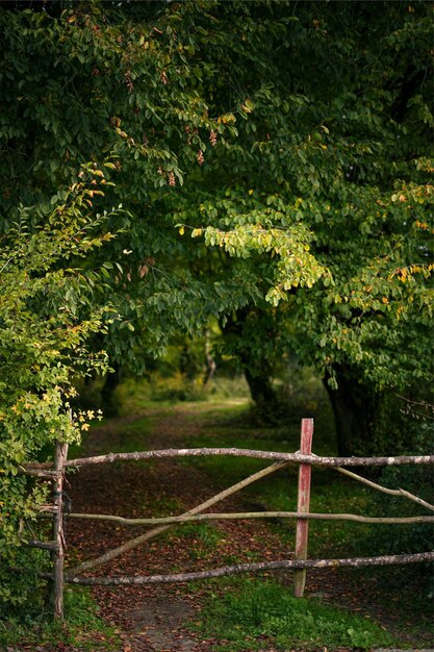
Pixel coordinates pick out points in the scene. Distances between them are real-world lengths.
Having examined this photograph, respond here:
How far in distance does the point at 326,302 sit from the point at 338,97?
322 cm

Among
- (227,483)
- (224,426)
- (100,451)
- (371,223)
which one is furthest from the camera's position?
(224,426)

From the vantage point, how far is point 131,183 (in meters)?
10.9

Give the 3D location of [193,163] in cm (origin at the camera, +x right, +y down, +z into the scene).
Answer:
(-37, -249, 1166)

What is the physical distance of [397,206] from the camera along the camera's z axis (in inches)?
451

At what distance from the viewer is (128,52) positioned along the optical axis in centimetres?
944

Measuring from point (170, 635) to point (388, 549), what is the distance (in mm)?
2982

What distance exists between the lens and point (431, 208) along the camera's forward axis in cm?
1184

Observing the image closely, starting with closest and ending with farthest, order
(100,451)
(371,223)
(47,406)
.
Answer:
(47,406), (371,223), (100,451)

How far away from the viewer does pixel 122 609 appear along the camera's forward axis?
28.3 ft

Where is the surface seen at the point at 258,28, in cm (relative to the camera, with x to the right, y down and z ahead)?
(60, -430, 1104)

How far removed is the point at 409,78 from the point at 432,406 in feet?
26.2

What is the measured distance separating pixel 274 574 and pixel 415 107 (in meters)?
8.49

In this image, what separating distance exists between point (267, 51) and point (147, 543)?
780 centimetres

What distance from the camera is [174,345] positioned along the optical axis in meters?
28.8

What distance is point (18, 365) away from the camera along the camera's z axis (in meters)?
7.37

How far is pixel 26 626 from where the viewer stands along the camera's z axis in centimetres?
748

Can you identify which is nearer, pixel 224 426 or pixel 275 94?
pixel 275 94

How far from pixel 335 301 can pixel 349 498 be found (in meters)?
5.30

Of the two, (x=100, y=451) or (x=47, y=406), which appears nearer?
(x=47, y=406)

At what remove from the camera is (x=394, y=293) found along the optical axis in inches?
440

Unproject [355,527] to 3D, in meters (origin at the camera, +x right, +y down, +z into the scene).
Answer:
(2.27, 3.31, 12.52)

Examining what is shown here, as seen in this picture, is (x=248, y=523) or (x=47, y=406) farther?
(x=248, y=523)
